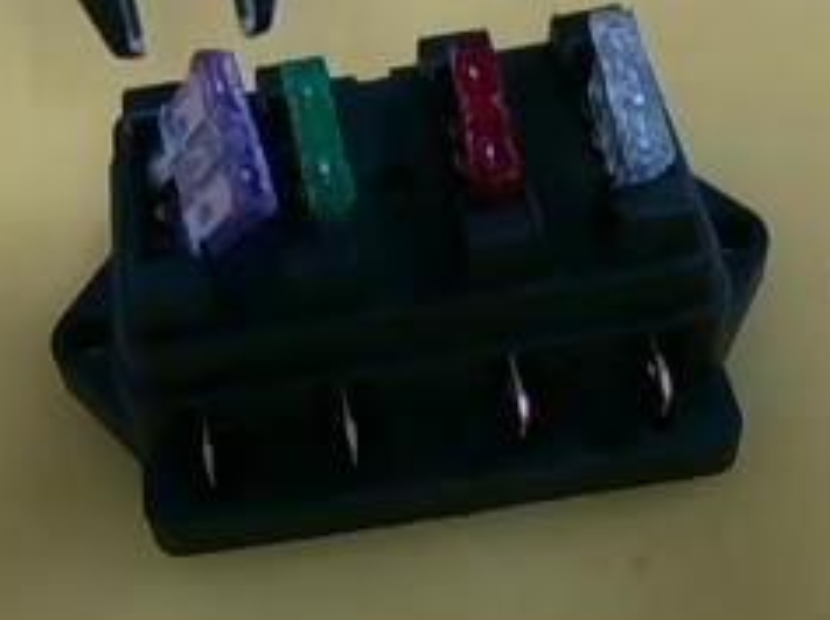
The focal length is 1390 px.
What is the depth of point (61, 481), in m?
0.158
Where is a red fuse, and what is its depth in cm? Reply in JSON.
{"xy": [492, 162], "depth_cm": 13.8}
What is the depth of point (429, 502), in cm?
14.6
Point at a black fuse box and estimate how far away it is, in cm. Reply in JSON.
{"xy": [436, 355], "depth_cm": 13.8}
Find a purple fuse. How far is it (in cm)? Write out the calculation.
Position in the image: (211, 138)
Opposite edges: (185, 77), (237, 244)
Size in pixels = √((237 - 185)² + (244 - 77)²) = 175 px
Physical size ≈ 1.9 cm
Distance from the camera = focal length · physical size / size in pixels = 1390 · 1.9 / 175 = 15.1 cm
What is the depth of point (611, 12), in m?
0.144
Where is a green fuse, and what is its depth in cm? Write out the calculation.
Position in the image: (302, 78)
Opposite edges: (301, 62), (336, 223)
Size in pixels = √((336 - 301)² + (223 - 62)²) = 165 px
Physical size ≈ 1.7 cm
Distance from the camera = focal length · physical size / size in pixels = 1390 · 1.7 / 165 = 14.3 cm
